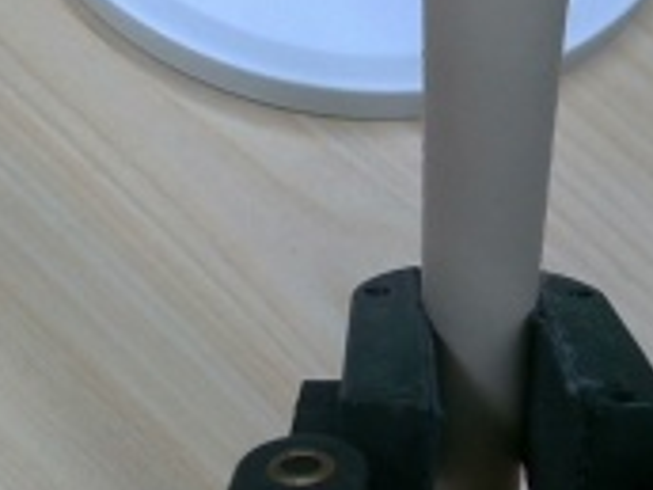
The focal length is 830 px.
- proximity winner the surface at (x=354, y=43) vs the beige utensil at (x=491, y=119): the beige utensil at (x=491, y=119)
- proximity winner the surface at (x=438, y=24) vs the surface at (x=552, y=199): the surface at (x=438, y=24)
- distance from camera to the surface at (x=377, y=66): 22.1 cm
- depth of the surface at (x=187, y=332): 20.3 cm
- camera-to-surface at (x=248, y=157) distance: 22.2 cm
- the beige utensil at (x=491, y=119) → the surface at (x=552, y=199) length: 15.0 cm
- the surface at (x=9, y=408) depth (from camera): 19.5 cm
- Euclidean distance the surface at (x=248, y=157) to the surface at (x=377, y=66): 4.2 cm
